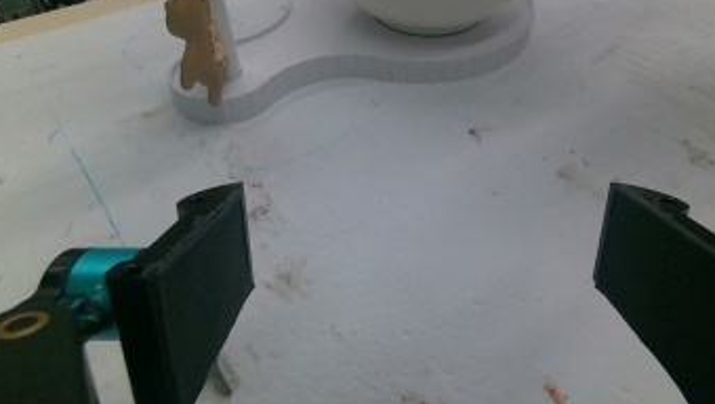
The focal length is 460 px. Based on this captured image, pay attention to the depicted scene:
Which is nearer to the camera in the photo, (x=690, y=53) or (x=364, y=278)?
(x=364, y=278)

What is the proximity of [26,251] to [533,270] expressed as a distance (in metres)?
0.209

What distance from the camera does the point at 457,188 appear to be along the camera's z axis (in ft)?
0.706

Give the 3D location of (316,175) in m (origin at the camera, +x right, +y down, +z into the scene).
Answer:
(-0.019, -0.013, 0.222)

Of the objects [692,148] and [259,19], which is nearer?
[692,148]

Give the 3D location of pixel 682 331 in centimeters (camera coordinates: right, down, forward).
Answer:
(5.7, 2.3, 7.6)

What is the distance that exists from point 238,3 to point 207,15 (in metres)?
0.121

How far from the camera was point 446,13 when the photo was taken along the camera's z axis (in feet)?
0.828

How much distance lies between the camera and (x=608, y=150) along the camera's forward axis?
23.1 centimetres

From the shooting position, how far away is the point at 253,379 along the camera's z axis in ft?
0.517

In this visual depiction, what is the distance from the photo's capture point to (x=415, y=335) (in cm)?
16.7

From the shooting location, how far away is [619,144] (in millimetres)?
234

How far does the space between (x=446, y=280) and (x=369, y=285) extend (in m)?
0.031

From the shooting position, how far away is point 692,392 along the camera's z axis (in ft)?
0.242

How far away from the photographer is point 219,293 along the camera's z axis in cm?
9.2

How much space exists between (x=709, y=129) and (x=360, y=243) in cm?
20.9

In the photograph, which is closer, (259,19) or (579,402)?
(579,402)

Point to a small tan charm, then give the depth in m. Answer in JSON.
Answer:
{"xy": [200, 47], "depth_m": 0.210}
